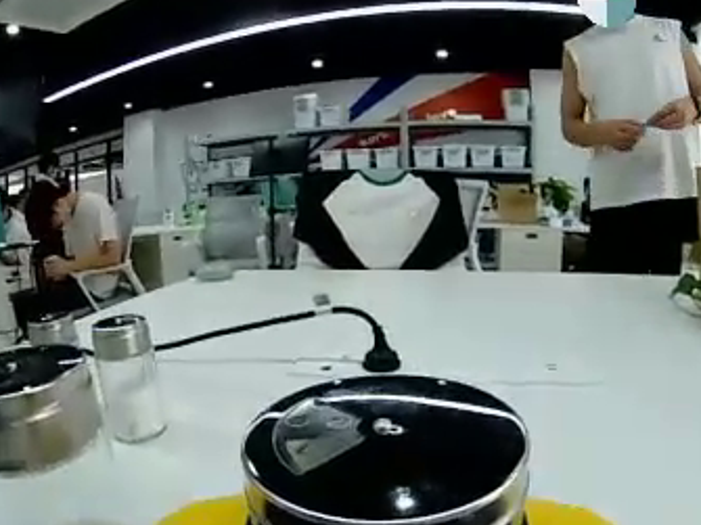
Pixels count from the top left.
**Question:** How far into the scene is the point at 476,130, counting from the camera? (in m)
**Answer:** 4.732

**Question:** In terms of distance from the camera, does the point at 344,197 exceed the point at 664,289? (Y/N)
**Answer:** Y

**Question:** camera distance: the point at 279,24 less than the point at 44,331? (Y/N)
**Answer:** N

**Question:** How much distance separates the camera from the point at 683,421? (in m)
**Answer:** 0.252

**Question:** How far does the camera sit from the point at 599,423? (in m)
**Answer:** 0.274

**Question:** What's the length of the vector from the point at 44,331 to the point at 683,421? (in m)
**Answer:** 0.504

